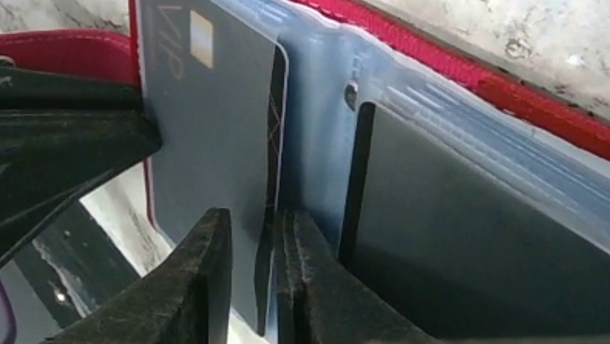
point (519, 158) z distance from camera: 9.4 centimetres
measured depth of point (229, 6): 13.0 centimetres
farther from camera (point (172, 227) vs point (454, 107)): point (172, 227)
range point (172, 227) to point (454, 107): 11.0 centimetres
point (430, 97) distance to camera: 10.4 centimetres
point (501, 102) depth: 9.8 centimetres
